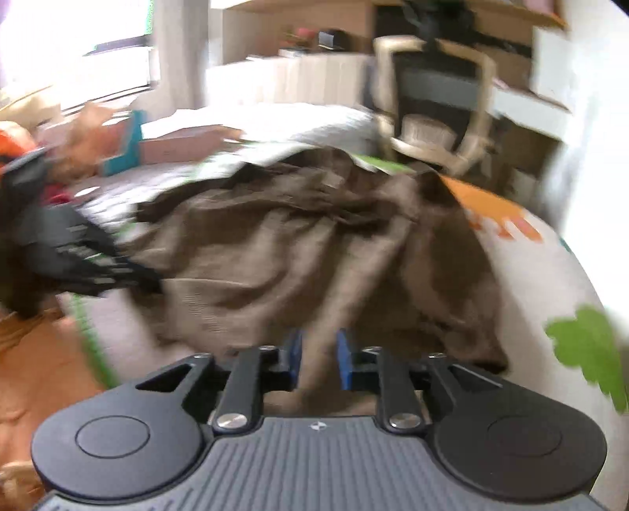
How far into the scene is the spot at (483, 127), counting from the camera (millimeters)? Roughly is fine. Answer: 880 mm, roughly.
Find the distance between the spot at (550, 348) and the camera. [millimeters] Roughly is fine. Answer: Around 194 mm.
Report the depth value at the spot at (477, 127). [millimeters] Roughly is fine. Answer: About 887 mm from the camera.
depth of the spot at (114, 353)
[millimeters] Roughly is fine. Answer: It's roughly 202 mm from the lens.
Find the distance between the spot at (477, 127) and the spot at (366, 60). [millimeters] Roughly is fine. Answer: About 737 mm, straight-line.
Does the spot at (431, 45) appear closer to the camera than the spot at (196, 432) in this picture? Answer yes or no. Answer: No
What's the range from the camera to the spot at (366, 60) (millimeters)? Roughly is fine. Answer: Looks like 1226 mm.
